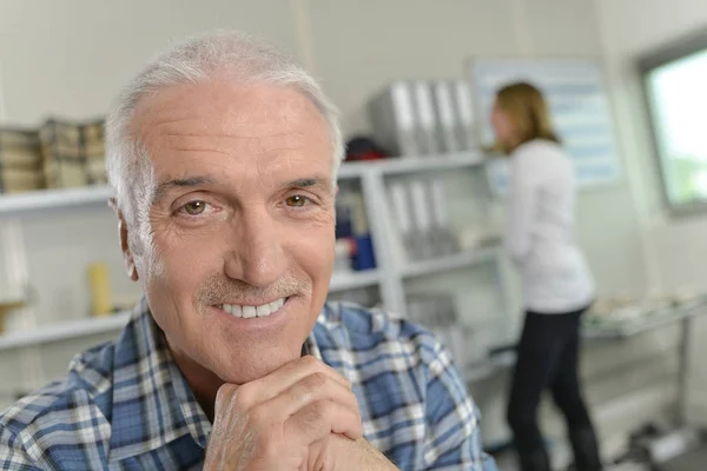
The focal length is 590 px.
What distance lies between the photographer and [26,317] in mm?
2365

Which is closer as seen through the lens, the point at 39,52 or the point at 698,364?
the point at 39,52

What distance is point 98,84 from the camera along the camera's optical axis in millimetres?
2580

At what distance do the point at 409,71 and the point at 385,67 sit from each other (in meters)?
0.15

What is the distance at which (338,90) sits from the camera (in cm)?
306

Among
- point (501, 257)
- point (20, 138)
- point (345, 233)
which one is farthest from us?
point (501, 257)

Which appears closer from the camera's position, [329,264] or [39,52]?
[329,264]

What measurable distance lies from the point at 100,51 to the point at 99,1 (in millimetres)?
231

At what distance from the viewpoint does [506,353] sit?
2.92 metres

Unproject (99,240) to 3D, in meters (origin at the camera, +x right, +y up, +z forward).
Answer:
(-1.09, -0.02, 2.51)

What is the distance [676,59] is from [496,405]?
228cm

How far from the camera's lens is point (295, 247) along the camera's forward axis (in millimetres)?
794

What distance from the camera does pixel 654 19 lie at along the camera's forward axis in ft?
11.6

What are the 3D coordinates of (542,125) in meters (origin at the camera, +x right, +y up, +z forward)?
(0.80, 0.47, 2.47)

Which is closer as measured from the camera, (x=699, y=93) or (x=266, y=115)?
(x=266, y=115)

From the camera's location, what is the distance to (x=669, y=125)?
3.67 meters

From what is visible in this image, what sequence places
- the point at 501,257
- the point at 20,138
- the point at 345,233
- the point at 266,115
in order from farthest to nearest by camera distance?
the point at 501,257
the point at 345,233
the point at 20,138
the point at 266,115

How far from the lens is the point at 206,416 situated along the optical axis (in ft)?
2.92

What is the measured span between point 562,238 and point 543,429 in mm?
1441

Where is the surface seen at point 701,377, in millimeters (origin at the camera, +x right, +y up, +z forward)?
(2006, -818, 3371)

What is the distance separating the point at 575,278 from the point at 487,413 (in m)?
1.12

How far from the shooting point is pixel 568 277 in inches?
93.4

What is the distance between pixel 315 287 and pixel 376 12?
108 inches
